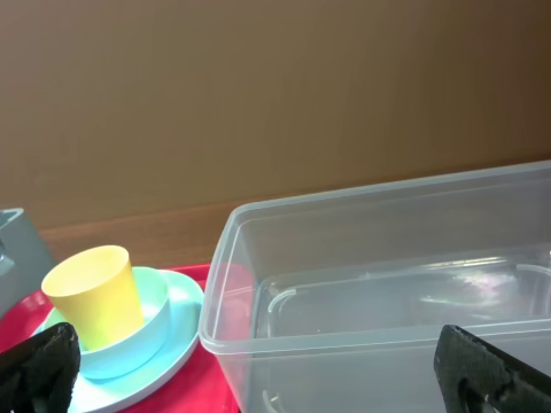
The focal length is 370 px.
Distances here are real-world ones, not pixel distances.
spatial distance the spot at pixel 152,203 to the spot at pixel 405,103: 44.9 centimetres
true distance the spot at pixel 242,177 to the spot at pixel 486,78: 39.2 centimetres
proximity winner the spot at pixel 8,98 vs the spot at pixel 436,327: the spot at pixel 436,327
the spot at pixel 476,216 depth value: 36.2 centimetres
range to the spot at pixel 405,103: 56.7 centimetres
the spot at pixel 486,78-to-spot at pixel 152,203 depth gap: 10.4 centimetres
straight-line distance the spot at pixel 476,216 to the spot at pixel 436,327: 20.0 centimetres
